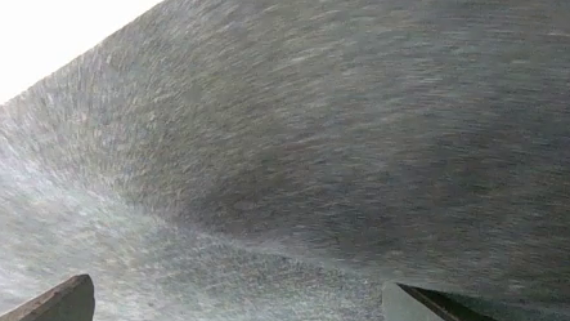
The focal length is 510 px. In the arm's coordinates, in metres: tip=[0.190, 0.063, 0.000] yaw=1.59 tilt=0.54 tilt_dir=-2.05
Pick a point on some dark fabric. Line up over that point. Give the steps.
Dark fabric: at (403, 96)
Going straight down, the gripper lands at: (264, 258)
Offset right in the picture ≈ 0.036 m
Offset up in the picture ≈ 0.064 m
Picture right, in the arm's axes = (cos(yaw), sin(yaw)) = (cos(1.59), sin(1.59)) = (-0.019, 1.000)
Picture up, in the arm's axes = (-sin(yaw), cos(yaw)) = (-1.000, -0.019)
Move = offset right · picture right + offset up · picture up = 0.036 · (-0.019, 1.000) + 0.064 · (-1.000, -0.019) = (-0.065, 0.035) m
Target = tip + move = (0.190, 0.063) + (-0.065, 0.035) = (0.125, 0.098) m
Length of the move = √((-0.065)² + 0.035²) = 0.074 m
Lined up before the move (within 0.02 m)? 0.074 ≥ 0.02, so no
